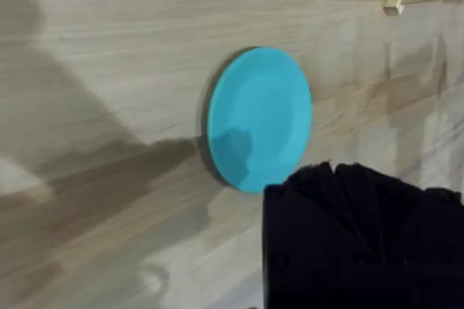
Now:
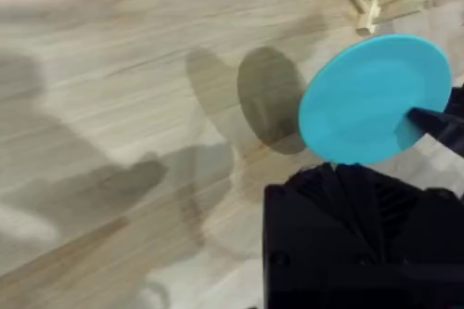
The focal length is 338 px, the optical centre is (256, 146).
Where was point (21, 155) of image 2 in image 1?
[19, 64]
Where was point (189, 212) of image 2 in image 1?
[193, 165]
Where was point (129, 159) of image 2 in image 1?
[138, 94]
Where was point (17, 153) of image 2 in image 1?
[13, 60]
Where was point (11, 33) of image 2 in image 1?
out of view
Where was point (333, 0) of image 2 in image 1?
out of view
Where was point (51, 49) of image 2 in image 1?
out of view
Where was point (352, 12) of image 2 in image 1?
out of view
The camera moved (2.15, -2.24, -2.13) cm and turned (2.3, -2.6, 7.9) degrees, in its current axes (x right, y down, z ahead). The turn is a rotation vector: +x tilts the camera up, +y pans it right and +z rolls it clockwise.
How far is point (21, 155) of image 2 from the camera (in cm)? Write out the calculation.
Same point in image 1: (19, 64)
Lens distortion: small
Without the rotation = (19, 64) rotated by (-2.3, 2.6, -7.9) degrees = (35, 111)
Shift in y = 111 − 155 = -44 px
Pixels from centre = 111 − 146 = -35 px
Depth = (focal length × move down − pixels from centre × move ahead) / shift = (338 × (-2.24) − (-35) × (-2.13)) / (-44) = (-757.12 − 74.55) / (-44) = -831.67 / (-44) = 18.9 cm
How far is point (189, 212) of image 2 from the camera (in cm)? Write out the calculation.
Same point in image 1: (193, 165)
Lens distortion: small
Without the rotation = (193, 165) rotated by (-2.3, 2.6, -7.9) degrees = (213, 186)
Shift in y = 186 − 212 = -26 px
Pixels from centre = 186 − 146 = 40 px
Depth = (focal length × move down − pixels from centre × move ahead) / shift = (338 × (-2.24) − 40 × (-2.13)) / (-26) = (-757.12 − (-85.2)) / (-26) = -671.92 / (-26) = 25.8 cm
